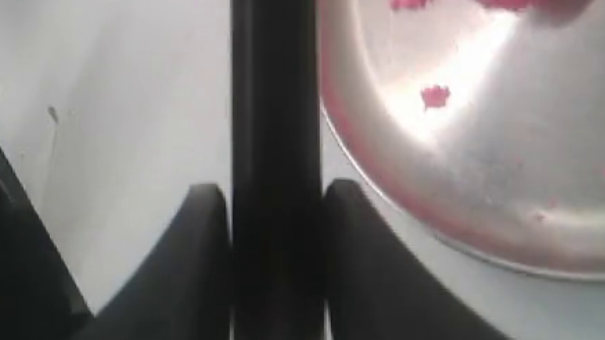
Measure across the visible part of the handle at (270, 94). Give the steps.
Real size ≈ 1.4 cm
Edge pixels: (233, 95), (318, 94)
Size in pixels = √((318 - 233)² + (95 - 94)²) = 85 px
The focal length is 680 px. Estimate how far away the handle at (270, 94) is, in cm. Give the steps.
Distance = focal length · real size / size in pixels = 680 · 1.4 / 85 = 11.2 cm
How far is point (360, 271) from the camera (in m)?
0.090
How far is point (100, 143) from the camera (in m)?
0.511
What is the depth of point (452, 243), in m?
0.283
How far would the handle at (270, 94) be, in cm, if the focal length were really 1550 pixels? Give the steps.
Distance = focal length · real size / size in pixels = 1550 · 1.4 / 85 = 25.5 cm
